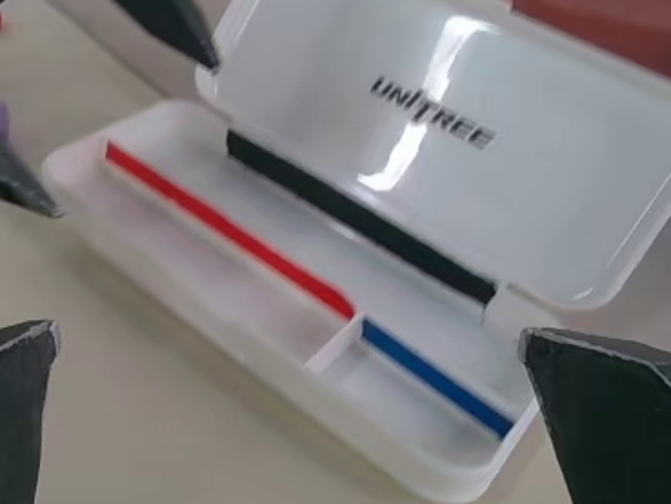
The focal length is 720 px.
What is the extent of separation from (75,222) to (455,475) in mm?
162

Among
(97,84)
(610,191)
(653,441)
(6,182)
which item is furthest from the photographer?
(97,84)

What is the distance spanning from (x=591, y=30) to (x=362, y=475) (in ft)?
0.92

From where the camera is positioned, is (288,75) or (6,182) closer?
(6,182)

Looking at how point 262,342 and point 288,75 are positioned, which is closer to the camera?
point 262,342

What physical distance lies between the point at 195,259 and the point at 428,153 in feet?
0.33

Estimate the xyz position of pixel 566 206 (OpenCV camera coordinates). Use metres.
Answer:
(0.083, -0.016, 0.276)

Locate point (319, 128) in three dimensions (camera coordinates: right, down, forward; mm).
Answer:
(-7, -52, 308)

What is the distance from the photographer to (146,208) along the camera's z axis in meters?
0.29

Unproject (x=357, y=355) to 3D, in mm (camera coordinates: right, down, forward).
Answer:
(7, 36, 254)

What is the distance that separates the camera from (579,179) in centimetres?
27.6

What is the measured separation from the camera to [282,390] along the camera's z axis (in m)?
0.24

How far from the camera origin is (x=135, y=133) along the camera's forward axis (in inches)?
12.03

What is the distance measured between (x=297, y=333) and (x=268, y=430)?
0.04m

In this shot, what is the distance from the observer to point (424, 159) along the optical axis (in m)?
0.29

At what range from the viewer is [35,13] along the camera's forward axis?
39.2cm

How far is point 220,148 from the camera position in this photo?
322 mm

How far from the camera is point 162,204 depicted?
0.955 feet

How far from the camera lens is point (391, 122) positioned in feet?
0.98

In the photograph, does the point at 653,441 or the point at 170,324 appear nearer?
the point at 653,441

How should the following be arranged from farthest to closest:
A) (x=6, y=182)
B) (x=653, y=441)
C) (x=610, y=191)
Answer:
1. (x=610, y=191)
2. (x=6, y=182)
3. (x=653, y=441)

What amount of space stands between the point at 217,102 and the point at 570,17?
19.5cm

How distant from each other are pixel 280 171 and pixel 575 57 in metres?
0.12
